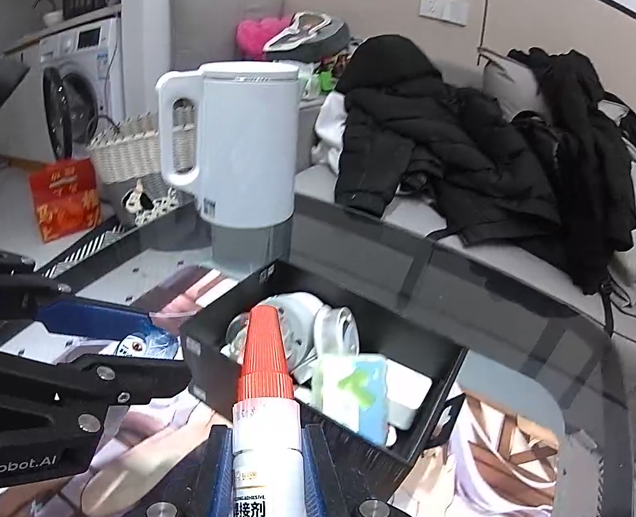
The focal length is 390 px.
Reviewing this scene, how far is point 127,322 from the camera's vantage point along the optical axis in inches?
6.45

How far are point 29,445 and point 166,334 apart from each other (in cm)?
10.1

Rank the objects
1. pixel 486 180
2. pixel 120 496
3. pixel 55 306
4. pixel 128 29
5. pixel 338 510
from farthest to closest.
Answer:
1. pixel 128 29
2. pixel 486 180
3. pixel 120 496
4. pixel 55 306
5. pixel 338 510

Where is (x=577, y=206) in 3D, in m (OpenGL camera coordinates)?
(0.555, 0.141, -0.702)

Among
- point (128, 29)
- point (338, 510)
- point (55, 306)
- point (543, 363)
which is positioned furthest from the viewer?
point (128, 29)

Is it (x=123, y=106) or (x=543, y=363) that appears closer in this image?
(x=543, y=363)

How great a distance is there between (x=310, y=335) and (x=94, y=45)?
1524 millimetres

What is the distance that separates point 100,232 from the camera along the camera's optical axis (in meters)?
1.288

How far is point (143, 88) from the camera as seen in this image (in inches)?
49.51

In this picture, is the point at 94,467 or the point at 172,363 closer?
the point at 172,363

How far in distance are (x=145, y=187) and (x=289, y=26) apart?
2.619 ft

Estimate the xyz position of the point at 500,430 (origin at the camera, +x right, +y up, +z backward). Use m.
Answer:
(0.165, -0.139, -0.292)

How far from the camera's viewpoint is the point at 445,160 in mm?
890

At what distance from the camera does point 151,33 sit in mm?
1161

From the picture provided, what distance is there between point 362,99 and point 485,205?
461mm

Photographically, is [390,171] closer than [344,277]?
No

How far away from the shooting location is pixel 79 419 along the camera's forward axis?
0.273 ft

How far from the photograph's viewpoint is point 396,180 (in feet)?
2.738

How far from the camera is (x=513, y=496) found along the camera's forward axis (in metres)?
0.237

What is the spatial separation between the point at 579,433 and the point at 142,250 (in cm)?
54.5

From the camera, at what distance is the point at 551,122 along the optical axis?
2.679ft

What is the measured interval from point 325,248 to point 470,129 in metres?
0.663

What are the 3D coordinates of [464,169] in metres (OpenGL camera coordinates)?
(0.345, 0.218, -0.862)
